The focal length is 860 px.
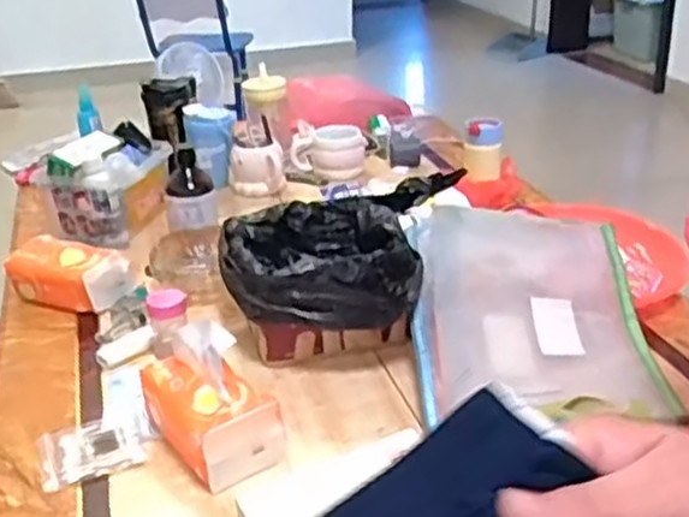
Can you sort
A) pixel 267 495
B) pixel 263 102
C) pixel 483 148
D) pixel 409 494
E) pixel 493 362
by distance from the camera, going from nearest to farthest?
pixel 409 494 → pixel 267 495 → pixel 493 362 → pixel 483 148 → pixel 263 102

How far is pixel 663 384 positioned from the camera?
923 mm

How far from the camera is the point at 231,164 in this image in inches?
59.11

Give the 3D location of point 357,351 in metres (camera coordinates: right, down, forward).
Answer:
(0.016, 0.112, 1.034)

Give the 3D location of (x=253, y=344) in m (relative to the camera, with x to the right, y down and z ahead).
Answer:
(-0.114, 0.107, 1.068)

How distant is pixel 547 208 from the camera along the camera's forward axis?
1.344 meters

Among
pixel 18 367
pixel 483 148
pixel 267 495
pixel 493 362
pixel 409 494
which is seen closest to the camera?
pixel 409 494

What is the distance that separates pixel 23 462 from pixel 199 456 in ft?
0.654

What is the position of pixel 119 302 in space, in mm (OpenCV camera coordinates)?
(-303, 59, 1154)

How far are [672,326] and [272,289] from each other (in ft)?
1.640

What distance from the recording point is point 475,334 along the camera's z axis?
0.958 metres

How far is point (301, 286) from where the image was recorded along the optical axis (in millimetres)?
956

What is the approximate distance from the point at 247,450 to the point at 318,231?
389 millimetres

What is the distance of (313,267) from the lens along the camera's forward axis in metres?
0.964

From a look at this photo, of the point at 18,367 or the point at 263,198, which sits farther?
the point at 263,198

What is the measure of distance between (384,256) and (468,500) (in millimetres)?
712

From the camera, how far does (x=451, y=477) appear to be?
11.20 inches

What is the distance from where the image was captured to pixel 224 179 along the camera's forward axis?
151.8 cm

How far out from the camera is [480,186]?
145.0 centimetres

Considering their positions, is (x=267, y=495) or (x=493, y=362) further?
(x=493, y=362)

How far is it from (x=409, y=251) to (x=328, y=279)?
4.47 inches

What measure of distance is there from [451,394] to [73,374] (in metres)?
0.448

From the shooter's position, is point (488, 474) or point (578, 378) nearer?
point (488, 474)
